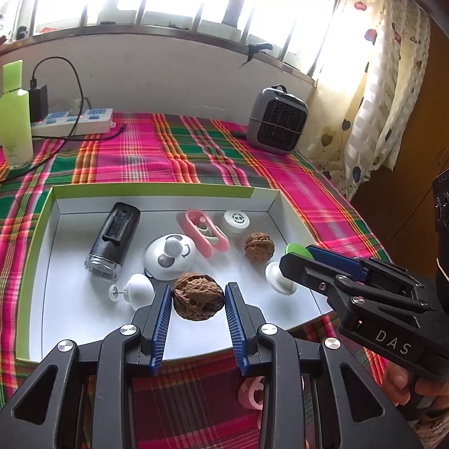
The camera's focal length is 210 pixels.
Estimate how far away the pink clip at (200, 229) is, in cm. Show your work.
Physical span ≈ 4.6 cm
Edge pixels: (185, 212), (218, 250)
Span in the image = √((218 - 185)² + (250 - 212)²) = 50 px
Depth = focal length · physical span / span in the image = 210 · 4.6 / 50 = 19.3 cm
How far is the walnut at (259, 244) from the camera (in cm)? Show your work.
Physical span ≈ 2.7 cm
Edge pixels: (259, 232), (259, 262)
Span in the image = 262 - 232 = 30 px
Depth = focal length · physical span / span in the image = 210 · 2.7 / 30 = 18.9 cm
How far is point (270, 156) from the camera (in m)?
0.392
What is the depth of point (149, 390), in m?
0.107
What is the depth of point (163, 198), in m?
0.198
